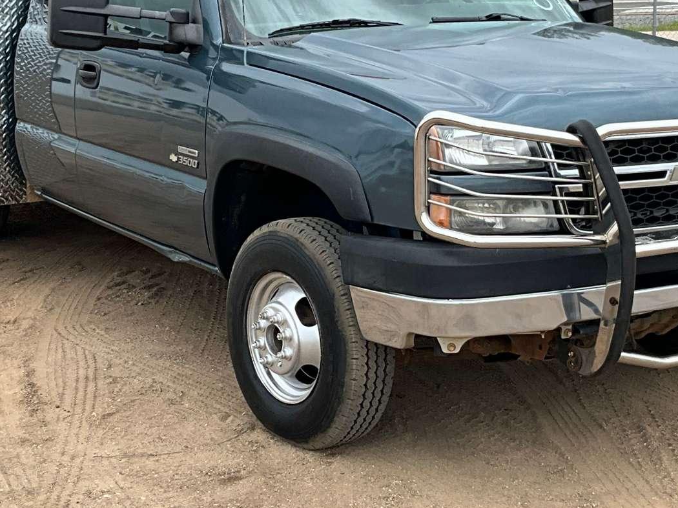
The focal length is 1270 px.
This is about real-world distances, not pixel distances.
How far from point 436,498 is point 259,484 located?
0.61 metres

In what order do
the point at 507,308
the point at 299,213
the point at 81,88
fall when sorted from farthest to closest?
the point at 81,88
the point at 299,213
the point at 507,308

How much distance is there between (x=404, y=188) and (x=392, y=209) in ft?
0.33

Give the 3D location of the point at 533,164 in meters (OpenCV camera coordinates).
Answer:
(0.59, -0.27, 3.85)

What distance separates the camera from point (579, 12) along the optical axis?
6.04m

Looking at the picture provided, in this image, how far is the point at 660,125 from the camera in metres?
3.89

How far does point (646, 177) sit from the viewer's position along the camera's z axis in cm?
398

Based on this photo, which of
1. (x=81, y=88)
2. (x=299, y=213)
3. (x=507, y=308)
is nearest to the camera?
(x=507, y=308)

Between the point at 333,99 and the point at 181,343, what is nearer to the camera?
the point at 333,99

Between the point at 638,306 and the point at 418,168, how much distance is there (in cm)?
84

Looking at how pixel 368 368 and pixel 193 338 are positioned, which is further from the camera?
pixel 193 338

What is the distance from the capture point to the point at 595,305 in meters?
3.89

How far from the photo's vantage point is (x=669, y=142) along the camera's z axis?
4.03m

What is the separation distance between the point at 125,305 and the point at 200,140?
6.22 feet

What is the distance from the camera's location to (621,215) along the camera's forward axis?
3.75 m

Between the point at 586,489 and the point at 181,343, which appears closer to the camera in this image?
the point at 586,489

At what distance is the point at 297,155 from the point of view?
171 inches

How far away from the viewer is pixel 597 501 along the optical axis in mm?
4194

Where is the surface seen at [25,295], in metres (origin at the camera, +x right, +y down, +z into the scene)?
(-1.67, 0.22, 6.91)

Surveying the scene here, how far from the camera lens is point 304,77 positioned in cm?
446

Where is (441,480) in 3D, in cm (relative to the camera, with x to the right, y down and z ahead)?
(35, 78, 440)

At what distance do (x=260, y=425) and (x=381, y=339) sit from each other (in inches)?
39.7

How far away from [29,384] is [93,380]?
0.88 ft
